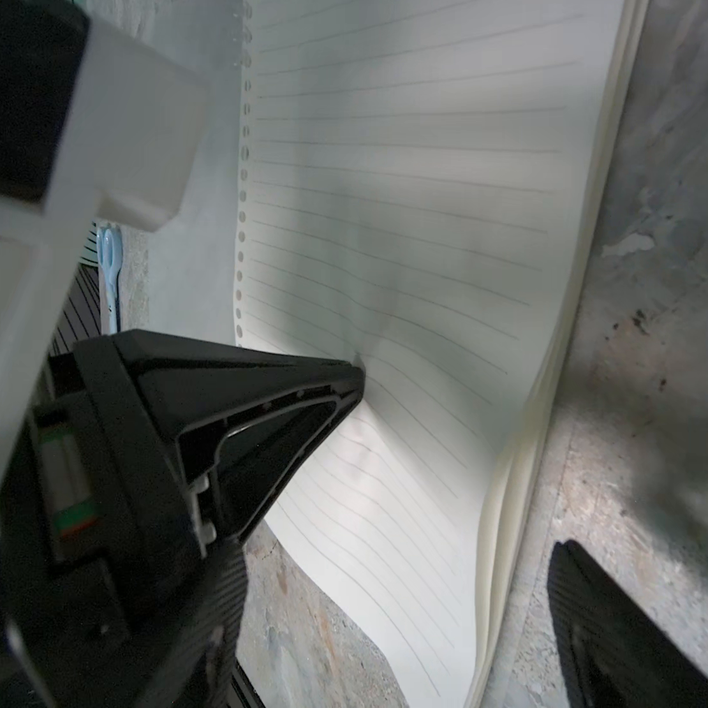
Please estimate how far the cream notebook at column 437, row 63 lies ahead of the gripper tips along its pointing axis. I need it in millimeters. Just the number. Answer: 90
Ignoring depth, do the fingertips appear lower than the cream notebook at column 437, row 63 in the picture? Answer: yes
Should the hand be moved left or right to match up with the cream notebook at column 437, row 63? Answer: right
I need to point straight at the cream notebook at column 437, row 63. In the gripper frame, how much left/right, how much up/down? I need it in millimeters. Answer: right by 14, up by 94
